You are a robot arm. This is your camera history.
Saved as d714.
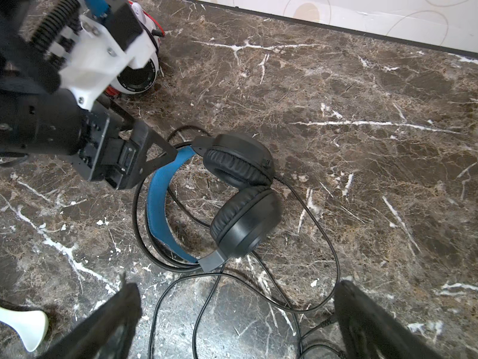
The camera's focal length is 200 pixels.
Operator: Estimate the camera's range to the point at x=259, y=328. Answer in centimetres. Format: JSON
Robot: {"result_cm": 28.0}
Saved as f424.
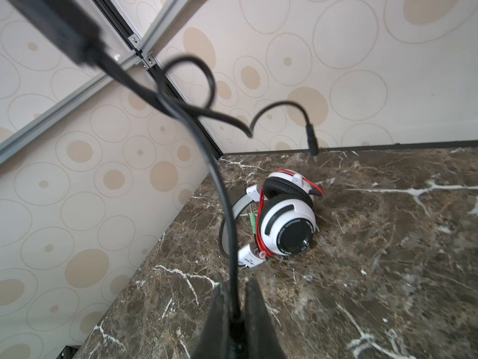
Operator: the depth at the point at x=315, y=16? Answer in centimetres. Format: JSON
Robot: {"result_cm": 34.4}
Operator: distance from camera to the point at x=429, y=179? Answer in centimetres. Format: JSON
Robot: {"result_cm": 31.9}
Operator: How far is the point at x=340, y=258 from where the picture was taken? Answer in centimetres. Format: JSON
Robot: {"result_cm": 31.9}
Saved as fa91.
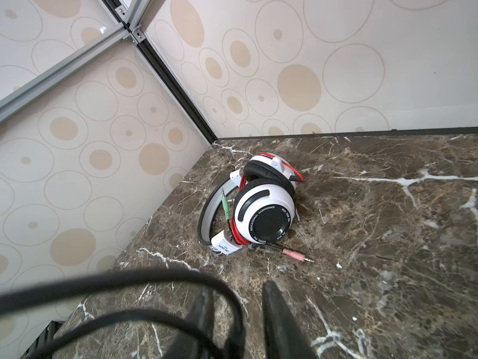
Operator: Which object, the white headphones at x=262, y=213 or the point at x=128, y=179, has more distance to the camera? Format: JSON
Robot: {"result": "point at x=128, y=179"}
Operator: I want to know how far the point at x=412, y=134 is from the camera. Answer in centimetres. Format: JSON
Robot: {"result_cm": 33.9}
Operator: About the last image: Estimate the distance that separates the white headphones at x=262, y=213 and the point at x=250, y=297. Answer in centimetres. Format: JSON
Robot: {"result_cm": 12.0}
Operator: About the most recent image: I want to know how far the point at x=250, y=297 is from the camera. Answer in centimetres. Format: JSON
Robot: {"result_cm": 30.4}
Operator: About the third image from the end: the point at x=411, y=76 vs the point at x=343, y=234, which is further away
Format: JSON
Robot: {"result": "point at x=411, y=76"}
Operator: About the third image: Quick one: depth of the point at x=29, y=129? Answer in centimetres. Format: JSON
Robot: {"result_cm": 50.4}
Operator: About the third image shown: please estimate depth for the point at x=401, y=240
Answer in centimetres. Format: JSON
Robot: {"result_cm": 24.7}
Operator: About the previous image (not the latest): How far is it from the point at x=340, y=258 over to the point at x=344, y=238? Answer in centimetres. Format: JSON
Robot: {"result_cm": 3.2}
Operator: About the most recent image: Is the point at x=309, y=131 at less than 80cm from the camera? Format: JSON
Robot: {"result": true}
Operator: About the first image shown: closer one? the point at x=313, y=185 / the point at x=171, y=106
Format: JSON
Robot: {"result": "point at x=313, y=185"}
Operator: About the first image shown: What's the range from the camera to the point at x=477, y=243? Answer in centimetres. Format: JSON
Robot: {"result_cm": 28.9}
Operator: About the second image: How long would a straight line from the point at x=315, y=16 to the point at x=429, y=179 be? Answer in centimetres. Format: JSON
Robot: {"result_cm": 31.6}
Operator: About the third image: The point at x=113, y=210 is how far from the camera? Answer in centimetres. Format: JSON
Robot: {"result_cm": 64.4}
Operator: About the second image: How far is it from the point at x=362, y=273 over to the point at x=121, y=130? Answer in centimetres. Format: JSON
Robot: {"result_cm": 69.5}
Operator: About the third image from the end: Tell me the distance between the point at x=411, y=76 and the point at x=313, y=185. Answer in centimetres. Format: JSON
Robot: {"result_cm": 27.5}
